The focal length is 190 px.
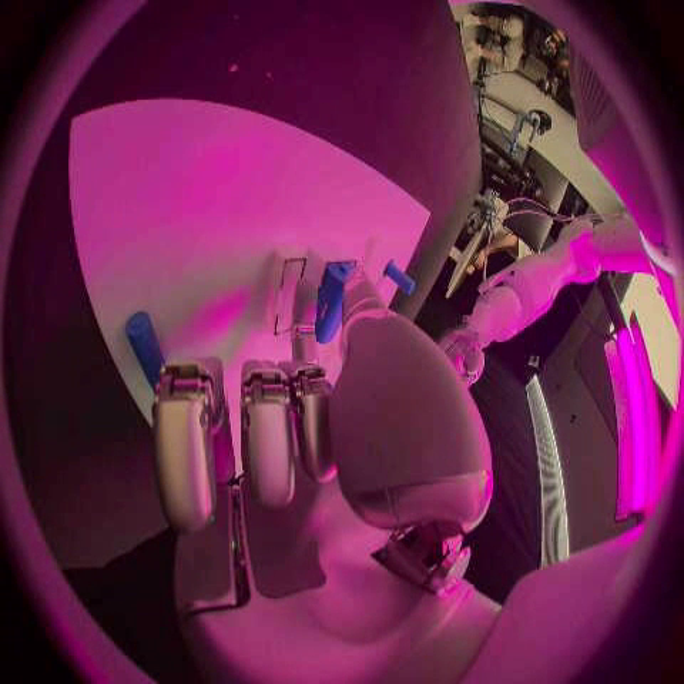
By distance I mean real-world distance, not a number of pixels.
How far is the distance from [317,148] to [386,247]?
0.499 feet

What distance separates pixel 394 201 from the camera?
0.190m

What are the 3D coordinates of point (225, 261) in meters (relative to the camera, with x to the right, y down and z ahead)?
(-0.066, -0.038, 0.099)

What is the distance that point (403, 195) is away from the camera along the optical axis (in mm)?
197

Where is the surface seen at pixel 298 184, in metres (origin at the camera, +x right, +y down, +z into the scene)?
(-0.025, -0.080, 0.106)

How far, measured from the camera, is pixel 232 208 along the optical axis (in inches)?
3.37

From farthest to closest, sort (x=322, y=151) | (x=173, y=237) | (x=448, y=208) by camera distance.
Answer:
(x=448, y=208) → (x=322, y=151) → (x=173, y=237)

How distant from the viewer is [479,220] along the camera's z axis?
1.209 meters

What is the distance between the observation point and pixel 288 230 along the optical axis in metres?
0.120

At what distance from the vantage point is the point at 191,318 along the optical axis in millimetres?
98

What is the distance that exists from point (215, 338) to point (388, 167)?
0.630 feet

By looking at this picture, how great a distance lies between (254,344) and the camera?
0.154 m

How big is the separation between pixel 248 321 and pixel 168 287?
0.210ft

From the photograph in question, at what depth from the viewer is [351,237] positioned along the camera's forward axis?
17.2 centimetres

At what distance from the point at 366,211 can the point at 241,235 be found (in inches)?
4.71

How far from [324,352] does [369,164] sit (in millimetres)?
187

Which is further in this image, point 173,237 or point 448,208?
point 448,208

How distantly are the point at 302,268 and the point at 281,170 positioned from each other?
61mm

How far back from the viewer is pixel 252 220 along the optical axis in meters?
0.098

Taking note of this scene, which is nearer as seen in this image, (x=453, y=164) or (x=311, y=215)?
(x=311, y=215)

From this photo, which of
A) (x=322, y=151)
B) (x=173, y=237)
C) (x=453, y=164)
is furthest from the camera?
(x=453, y=164)

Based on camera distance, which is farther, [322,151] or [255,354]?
[255,354]

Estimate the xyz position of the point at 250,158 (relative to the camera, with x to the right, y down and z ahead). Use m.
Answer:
(-0.046, -0.076, 0.077)
